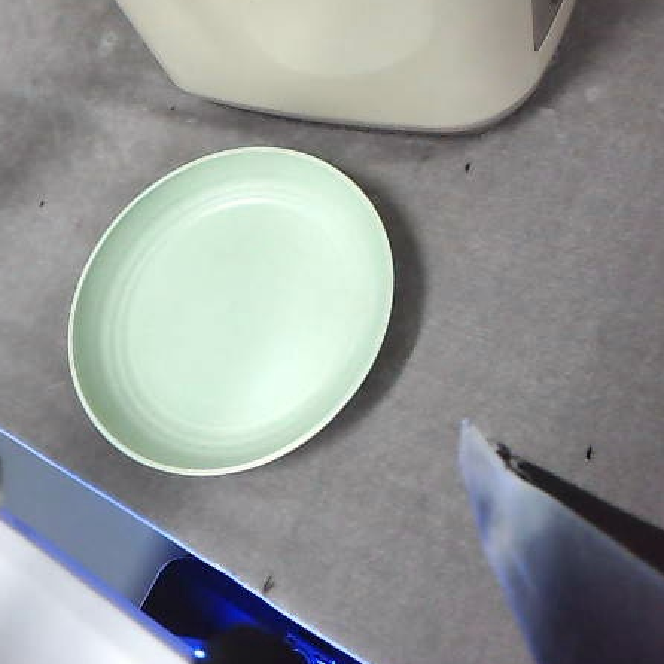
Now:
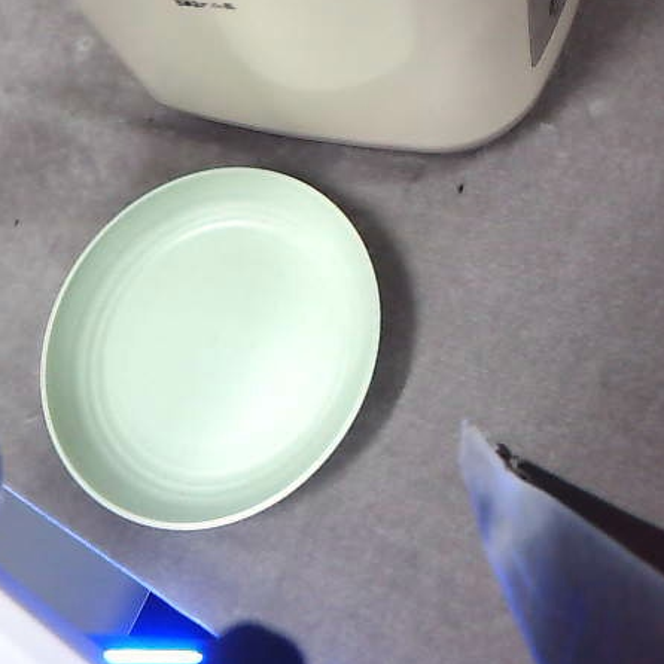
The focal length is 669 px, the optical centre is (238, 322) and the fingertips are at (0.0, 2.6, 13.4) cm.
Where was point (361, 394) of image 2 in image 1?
[373, 355]
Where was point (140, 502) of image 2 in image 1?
[163, 454]
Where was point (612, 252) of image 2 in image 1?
[608, 222]
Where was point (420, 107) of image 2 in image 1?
[434, 87]
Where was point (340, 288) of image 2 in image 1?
[355, 258]
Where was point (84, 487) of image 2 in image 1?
[109, 439]
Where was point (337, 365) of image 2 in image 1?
[350, 329]
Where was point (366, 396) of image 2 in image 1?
[378, 357]
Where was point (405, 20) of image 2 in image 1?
[425, 3]
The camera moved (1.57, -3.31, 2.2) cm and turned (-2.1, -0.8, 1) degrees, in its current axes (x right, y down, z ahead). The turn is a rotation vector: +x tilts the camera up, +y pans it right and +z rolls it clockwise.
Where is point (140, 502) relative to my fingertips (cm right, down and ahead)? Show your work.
Match in image 1: (163, 454)
Lens distortion: small
With the camera's turn undone = (163, 454) rotated by (2.1, 0.8, -1) degrees = (175, 430)
Disparity in y = 430 - 502 = -72 px
Pixels from centre = 430 - 322 = 108 px
Depth = (focal length * move down - pixels from centre * move ahead) / disparity = (669 * (-3.31) - 108 * 2.2) / (-72) = (-2214.39 - 237.6) / (-72) = -2451.99 / (-72) = 34.1 cm
Right of the camera = (x - centre x) * depth / focal length = (140 - 238) * 34.1 / 669 = -5.0 cm
Down from the camera = (y - centre y) * depth / focal length = (502 - 322) * 34.1 / 669 = 9.2 cm
Offset = (right, down, depth) - fingertips = (-5.0, 9.2, 34.1) - (0.0, 2.6, 13.4) = (-5.0, 6.6, 20.7) cm
Between the fingers? no
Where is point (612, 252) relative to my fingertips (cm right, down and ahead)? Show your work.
Match in image 1: (608, 222)
Lens distortion: small
With the camera's turn undone = (608, 222) rotated by (2.1, 0.8, -1) degrees = (621, 189)
Disparity in y = 189 - 252 = -63 px
Pixels from centre = 189 - 322 = -133 px
Depth = (focal length * move down - pixels from centre * move ahead) / disparity = (669 * (-3.31) - (-133) * 2.2) / (-63) = (-2214.39 - (-292.6)) / (-63) = -1921.79 / (-63) = 30.5 cm
Right of the camera: about 16.9 cm
Down from the camera: about -3.2 cm
Offset = (right, down, depth) - fingertips = (16.9, -3.2, 30.5) - (0.0, 2.6, 13.4) = (16.9, -5.8, 17.1) cm
Between the fingers? no
